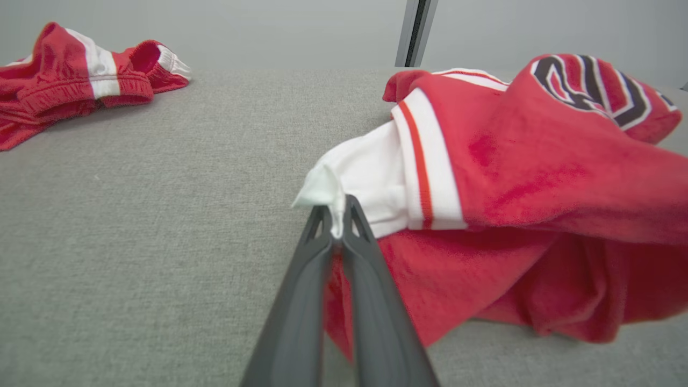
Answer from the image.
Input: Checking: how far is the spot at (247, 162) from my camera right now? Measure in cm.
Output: The spot at (247, 162) sits about 19.2 centimetres away.
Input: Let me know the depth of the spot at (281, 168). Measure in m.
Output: Maybe 0.189 metres.
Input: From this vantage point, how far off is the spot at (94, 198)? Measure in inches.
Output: Somewhere near 6.4 inches.
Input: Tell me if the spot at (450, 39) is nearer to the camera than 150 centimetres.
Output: yes
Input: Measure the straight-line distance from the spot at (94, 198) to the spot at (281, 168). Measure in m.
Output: I'd say 0.123 metres.
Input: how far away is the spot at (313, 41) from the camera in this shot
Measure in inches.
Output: 23.7 inches from the camera.
